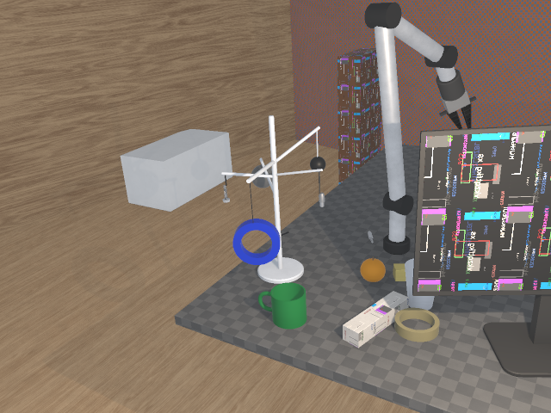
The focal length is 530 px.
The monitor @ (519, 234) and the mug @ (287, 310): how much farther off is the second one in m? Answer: 0.19 m
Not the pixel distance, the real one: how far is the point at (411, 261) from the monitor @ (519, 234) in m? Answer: 0.31 m
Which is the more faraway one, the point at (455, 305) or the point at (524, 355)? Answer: The point at (455, 305)
